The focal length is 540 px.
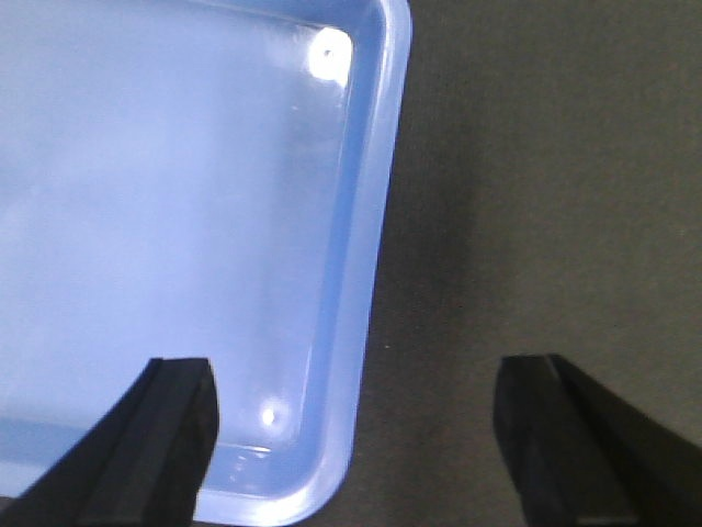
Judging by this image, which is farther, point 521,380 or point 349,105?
point 349,105

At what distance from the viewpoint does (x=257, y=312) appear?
27.7 centimetres

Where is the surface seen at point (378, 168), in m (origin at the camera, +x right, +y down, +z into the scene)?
(0.013, -0.036, 0.254)

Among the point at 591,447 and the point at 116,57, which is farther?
the point at 116,57

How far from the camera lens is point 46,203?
0.914ft

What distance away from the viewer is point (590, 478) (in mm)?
75

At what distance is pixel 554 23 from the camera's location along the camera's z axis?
29.2cm

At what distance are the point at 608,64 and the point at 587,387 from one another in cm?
24.9

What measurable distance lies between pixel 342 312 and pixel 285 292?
0.04m

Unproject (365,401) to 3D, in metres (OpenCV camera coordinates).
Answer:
(0.008, 0.079, 0.276)

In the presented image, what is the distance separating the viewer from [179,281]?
277 mm

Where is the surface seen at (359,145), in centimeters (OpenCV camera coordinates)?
(0.4, -4.8, 26.0)

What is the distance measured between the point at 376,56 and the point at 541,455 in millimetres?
218

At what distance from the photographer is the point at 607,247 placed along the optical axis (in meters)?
0.28

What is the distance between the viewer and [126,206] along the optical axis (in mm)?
279

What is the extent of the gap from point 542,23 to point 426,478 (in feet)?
0.80

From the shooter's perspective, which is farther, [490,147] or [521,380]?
[490,147]

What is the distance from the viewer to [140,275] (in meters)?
0.28

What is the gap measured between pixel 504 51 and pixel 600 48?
5.2 centimetres

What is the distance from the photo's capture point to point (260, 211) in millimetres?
281

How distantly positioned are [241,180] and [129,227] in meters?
0.06
